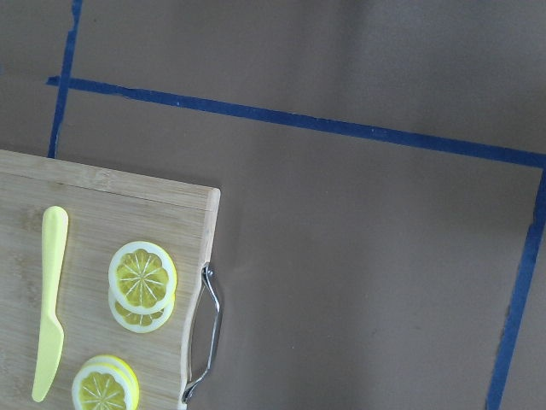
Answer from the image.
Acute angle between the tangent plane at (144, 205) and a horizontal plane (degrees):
3
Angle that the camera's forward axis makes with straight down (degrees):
12
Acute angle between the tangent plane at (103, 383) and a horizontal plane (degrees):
2
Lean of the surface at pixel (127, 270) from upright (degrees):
88
